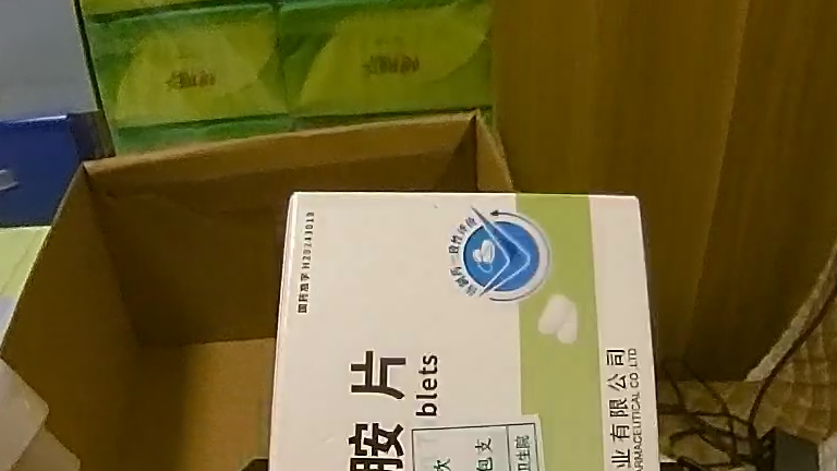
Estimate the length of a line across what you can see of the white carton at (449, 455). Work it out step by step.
Physical span ~ 6.3 cm
Endpoints: (270, 452), (658, 460)
Apparent span = sqrt((658 - 270)**2 + (460 - 452)**2) = 388 px
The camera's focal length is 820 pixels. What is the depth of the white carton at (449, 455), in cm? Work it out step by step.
Distance from the camera = focal length * physical span / apparent span = 820 * 6.3 / 388 = 13.3 cm
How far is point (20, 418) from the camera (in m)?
0.142
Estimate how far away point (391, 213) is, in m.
0.144
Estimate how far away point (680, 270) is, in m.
0.920
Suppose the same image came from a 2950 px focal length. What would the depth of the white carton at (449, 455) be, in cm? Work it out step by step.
Distance from the camera = focal length * physical span / apparent span = 2950 * 6.3 / 388 = 47.9 cm
